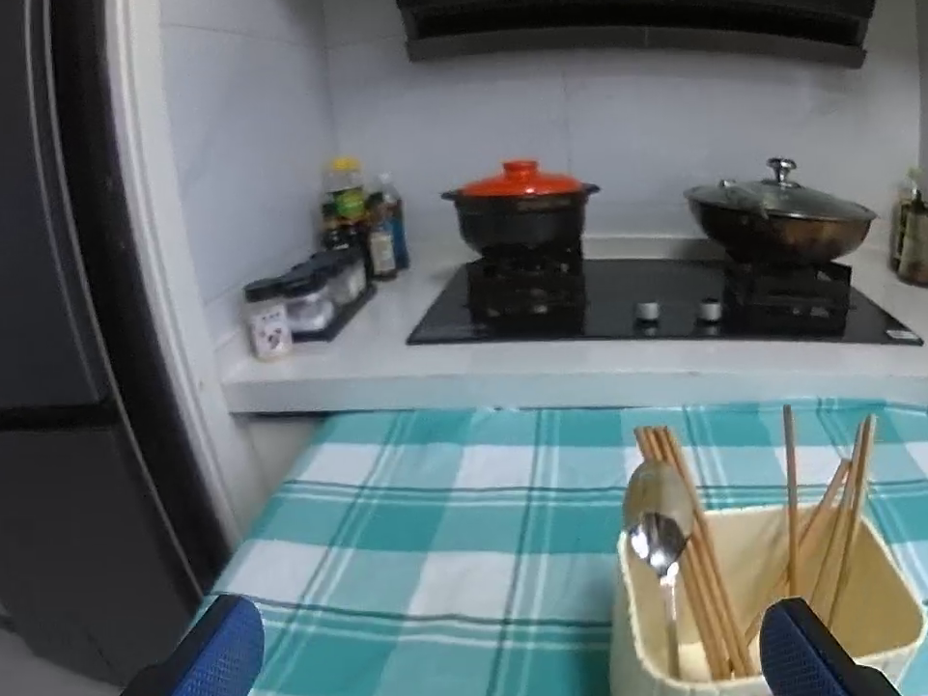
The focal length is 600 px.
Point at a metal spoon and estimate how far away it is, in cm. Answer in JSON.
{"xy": [660, 514], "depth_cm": 31.9}
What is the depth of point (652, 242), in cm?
115.0
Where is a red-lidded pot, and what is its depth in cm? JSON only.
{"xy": [525, 208], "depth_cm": 83.4}
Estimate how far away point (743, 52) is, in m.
0.937
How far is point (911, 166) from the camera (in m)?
0.981
